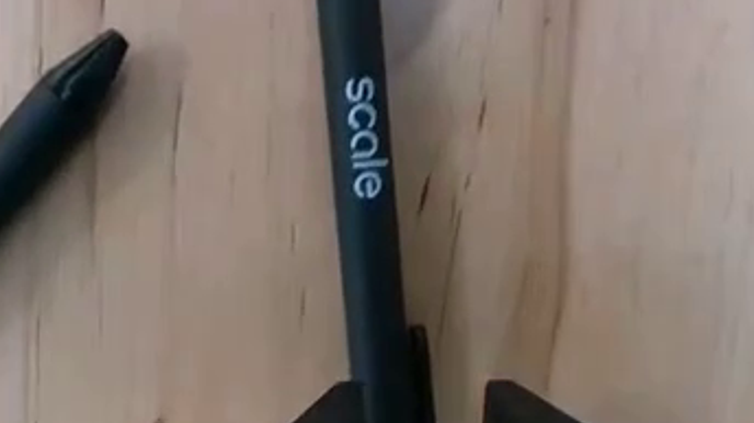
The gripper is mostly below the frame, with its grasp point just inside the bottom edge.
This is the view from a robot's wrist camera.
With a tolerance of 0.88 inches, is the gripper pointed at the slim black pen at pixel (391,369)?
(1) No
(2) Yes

2

